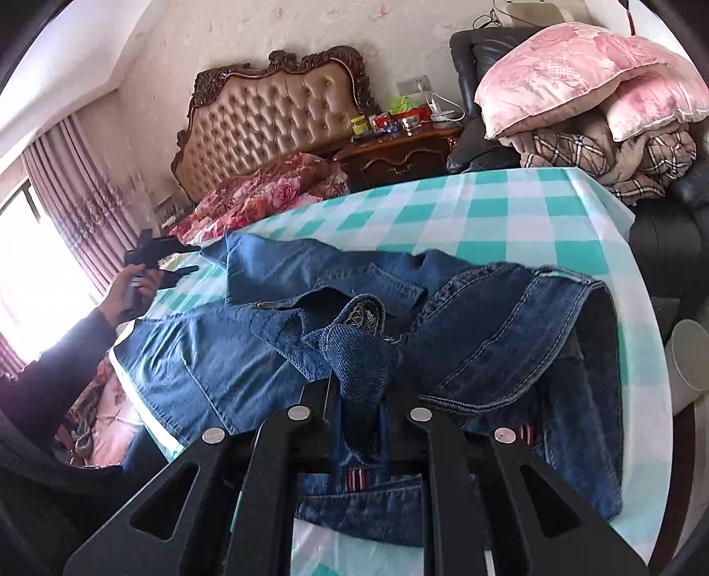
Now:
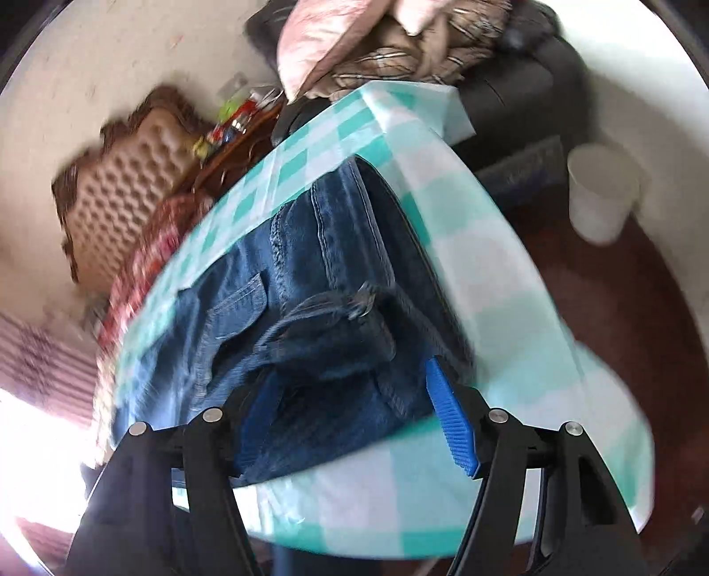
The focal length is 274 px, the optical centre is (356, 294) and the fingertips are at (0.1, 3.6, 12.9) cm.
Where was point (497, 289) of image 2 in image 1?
[650, 450]
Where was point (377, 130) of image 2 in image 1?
[592, 232]
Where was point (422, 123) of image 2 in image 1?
[629, 250]
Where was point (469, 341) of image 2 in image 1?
[622, 487]
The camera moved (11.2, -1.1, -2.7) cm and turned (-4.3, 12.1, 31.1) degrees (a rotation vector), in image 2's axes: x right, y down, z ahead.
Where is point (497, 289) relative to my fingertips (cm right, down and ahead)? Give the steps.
Match in image 1: (650, 450)
Lens distortion: too large to triangulate
Depth by eye ~ 13.6 cm
Right of the camera ~ 7.8 cm
Down from the camera ~ -0.3 cm
From the fingertips = (right, down, depth) - fingertips = (7.8, -0.3, 13.6) - (0.1, 3.6, 12.9) = (7.7, -3.9, 0.7) cm
Between the fingers? no
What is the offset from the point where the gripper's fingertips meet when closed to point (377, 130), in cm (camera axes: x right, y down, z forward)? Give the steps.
Match in image 1: (592, 232)
Lens distortion: too large to triangulate
Depth by eye ~ 27.2 cm
Right of the camera ~ 2.5 cm
Down from the camera ~ -18.7 cm
From the fingertips = (right, down, depth) - fingertips = (2.5, -18.7, 27.2) - (0.1, 3.6, 12.9) = (2.4, -22.3, 14.3) cm
Between the fingers? no
